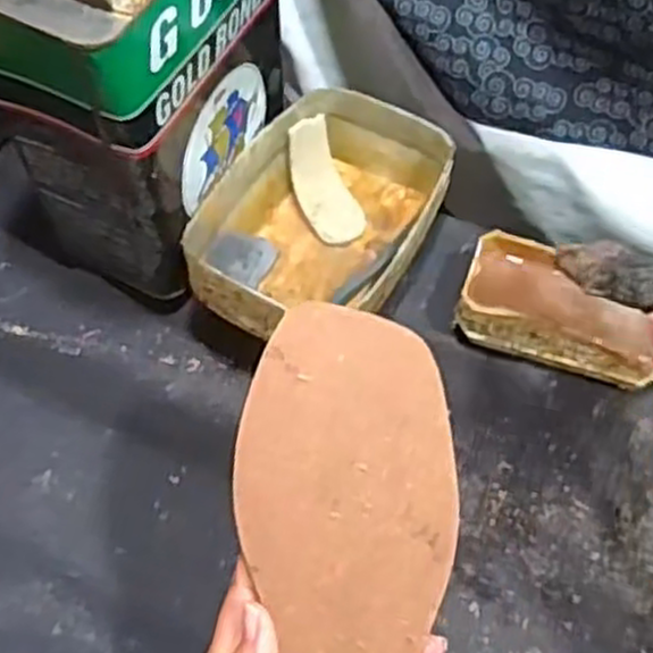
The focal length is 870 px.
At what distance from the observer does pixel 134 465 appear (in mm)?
528

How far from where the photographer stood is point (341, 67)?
85.0 cm

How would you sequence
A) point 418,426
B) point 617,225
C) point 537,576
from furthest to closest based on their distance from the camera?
point 617,225, point 537,576, point 418,426

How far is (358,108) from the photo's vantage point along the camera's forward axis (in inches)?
23.57

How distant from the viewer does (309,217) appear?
0.607 meters

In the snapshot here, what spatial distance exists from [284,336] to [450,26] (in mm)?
428

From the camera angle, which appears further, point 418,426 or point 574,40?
point 574,40

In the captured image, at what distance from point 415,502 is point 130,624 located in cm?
21.2

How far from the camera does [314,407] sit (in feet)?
1.141

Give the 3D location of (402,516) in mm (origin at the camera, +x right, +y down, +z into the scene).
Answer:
(30, 72, 353)

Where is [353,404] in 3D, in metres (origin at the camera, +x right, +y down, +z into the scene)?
(0.011, 0.030, 0.349)

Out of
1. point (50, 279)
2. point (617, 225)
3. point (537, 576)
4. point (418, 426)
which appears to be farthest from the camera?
point (617, 225)

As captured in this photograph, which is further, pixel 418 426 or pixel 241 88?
pixel 241 88

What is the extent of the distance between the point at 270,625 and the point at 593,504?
0.270 metres

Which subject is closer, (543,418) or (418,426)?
(418,426)

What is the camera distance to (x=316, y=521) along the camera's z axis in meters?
0.347

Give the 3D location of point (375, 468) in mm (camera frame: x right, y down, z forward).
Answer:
(19, 54, 349)

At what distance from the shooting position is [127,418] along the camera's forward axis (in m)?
0.553

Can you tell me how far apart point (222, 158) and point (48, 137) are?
10.8cm

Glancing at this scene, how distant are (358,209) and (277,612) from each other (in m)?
0.329

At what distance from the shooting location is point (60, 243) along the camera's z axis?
24.01 inches

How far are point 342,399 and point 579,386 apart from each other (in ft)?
0.836

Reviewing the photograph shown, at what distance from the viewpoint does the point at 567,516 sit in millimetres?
543
